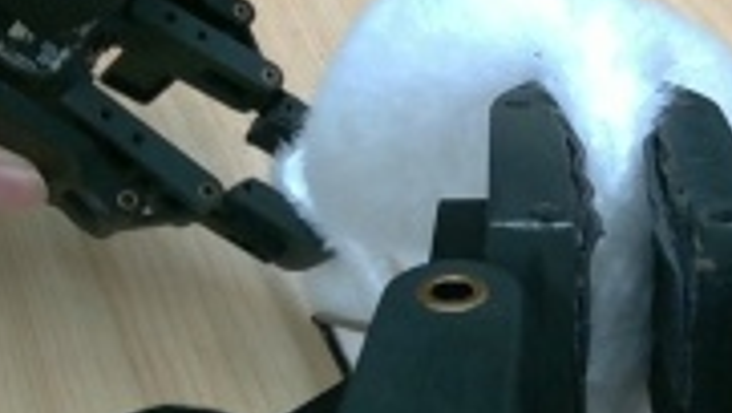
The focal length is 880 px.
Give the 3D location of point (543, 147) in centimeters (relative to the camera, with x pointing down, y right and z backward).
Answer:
(-0.6, 1.9, -9.2)

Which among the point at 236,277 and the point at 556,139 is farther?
the point at 236,277

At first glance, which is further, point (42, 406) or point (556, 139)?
point (42, 406)

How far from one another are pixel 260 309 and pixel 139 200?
0.335 feet

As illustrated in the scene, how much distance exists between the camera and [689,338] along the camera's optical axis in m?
0.077

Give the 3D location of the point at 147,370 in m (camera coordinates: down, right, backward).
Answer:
(0.056, -0.074, -0.335)

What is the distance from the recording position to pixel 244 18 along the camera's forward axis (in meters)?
0.279

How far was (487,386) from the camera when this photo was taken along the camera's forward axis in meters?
0.061

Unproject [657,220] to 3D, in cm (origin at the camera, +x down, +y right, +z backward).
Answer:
(0.2, 3.0, -8.9)

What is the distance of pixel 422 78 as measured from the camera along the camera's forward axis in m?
0.149

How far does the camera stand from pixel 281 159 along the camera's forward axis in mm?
289

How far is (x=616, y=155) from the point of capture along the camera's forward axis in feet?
0.318

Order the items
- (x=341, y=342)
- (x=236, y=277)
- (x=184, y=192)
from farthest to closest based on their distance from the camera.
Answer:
(x=236, y=277) > (x=341, y=342) > (x=184, y=192)

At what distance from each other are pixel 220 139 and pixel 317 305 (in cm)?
11.0

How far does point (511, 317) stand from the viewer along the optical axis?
6.8 centimetres

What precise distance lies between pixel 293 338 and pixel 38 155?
5.00 inches

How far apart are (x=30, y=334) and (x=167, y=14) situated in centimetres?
14.2

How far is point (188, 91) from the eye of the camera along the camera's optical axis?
1.306ft

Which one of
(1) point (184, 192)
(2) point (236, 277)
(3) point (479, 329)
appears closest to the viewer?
(3) point (479, 329)

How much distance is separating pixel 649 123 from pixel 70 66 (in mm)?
176

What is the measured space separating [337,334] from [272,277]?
0.133ft

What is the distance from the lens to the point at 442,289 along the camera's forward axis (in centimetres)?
7.3
